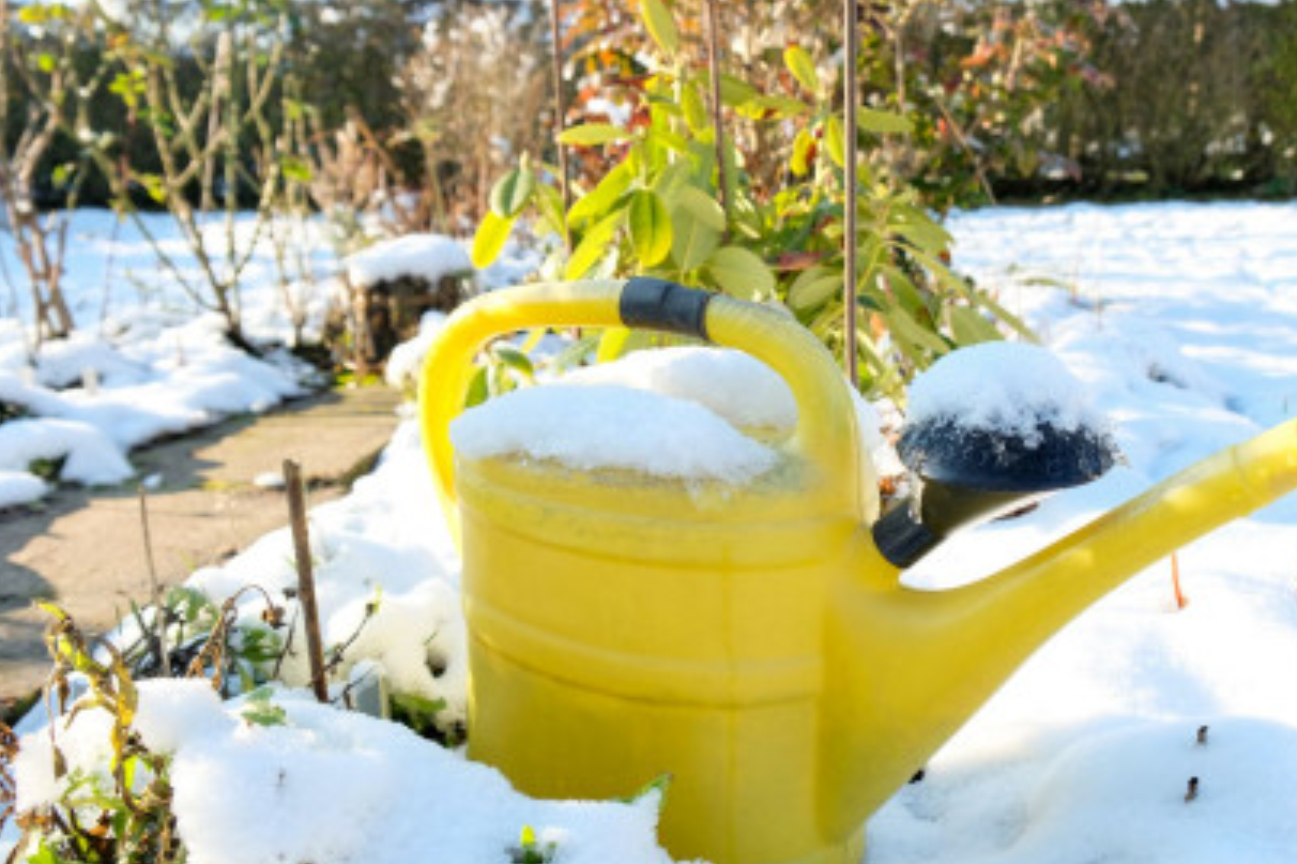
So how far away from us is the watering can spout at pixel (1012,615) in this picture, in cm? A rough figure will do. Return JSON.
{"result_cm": 91}
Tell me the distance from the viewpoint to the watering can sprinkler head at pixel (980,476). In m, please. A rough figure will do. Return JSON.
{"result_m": 0.86}
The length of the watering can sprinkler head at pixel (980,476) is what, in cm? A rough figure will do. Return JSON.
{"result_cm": 14}
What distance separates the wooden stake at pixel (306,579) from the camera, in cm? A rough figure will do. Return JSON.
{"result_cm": 94}
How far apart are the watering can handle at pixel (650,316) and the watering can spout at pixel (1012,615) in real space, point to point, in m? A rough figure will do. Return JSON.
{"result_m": 0.28}
